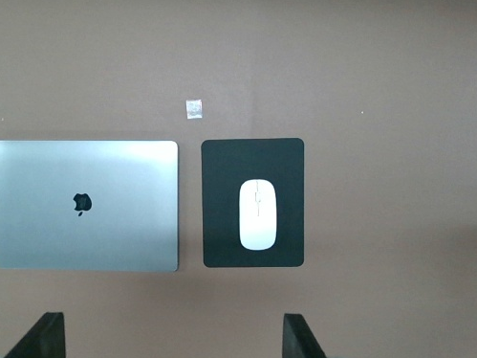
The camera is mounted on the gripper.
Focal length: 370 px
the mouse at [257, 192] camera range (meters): 0.595
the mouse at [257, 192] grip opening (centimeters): 6.0
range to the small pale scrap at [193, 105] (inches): 23.2
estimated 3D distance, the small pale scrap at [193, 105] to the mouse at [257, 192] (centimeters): 17.2
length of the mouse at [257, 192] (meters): 0.115
